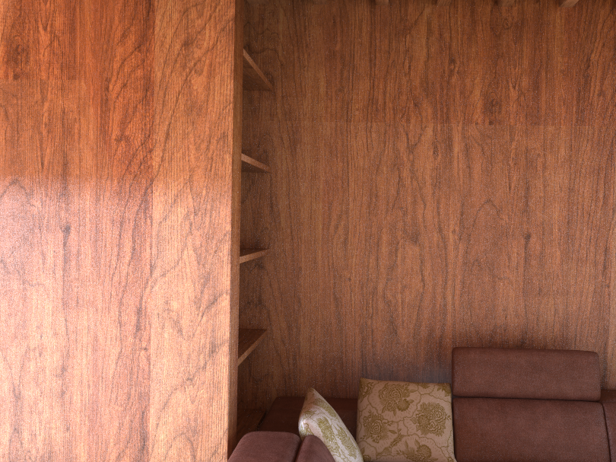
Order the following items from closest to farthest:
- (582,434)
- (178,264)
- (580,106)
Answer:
1. (178,264)
2. (582,434)
3. (580,106)

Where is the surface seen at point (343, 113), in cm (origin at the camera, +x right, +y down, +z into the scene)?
(16, -54, 313)

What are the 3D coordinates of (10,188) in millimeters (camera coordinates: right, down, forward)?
(-1030, -147, 2410)

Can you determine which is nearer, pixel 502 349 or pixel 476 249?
pixel 502 349

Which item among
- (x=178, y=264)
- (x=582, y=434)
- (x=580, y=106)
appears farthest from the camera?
(x=580, y=106)

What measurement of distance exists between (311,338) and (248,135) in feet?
3.26

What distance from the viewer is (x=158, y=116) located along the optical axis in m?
2.35

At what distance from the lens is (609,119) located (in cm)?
301

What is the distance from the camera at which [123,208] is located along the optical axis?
2371 millimetres

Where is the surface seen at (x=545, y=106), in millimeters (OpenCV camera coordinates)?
(1087, -571, 3034)

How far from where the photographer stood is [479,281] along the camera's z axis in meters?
3.08

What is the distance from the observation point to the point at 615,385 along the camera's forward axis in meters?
3.02

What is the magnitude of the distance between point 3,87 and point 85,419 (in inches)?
46.6

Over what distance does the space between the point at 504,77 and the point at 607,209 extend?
30.2 inches

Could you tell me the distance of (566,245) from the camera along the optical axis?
119 inches

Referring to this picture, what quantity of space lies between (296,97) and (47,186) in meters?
1.23

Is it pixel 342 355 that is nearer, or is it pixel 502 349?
pixel 502 349

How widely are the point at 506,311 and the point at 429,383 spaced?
53 centimetres

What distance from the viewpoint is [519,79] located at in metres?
3.04

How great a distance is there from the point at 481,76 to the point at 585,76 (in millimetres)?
473

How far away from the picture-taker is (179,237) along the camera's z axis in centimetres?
235

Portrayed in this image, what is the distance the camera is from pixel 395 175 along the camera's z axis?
10.2ft

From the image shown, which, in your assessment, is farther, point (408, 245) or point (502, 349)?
point (408, 245)
